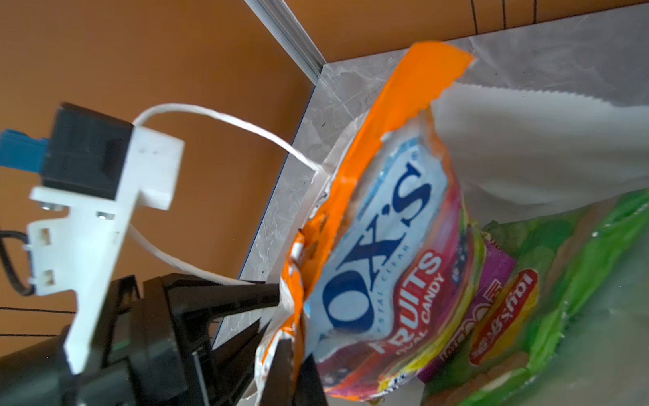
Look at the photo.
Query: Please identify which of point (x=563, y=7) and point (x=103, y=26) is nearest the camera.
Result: point (x=103, y=26)
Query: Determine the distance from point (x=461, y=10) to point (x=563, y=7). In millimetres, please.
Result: 122
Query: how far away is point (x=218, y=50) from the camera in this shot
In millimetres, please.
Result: 487
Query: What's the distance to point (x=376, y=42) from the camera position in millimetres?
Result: 559
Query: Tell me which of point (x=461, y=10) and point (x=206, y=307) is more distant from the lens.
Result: point (x=461, y=10)
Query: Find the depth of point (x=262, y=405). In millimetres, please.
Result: 64
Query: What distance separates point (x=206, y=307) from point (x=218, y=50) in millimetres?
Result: 507
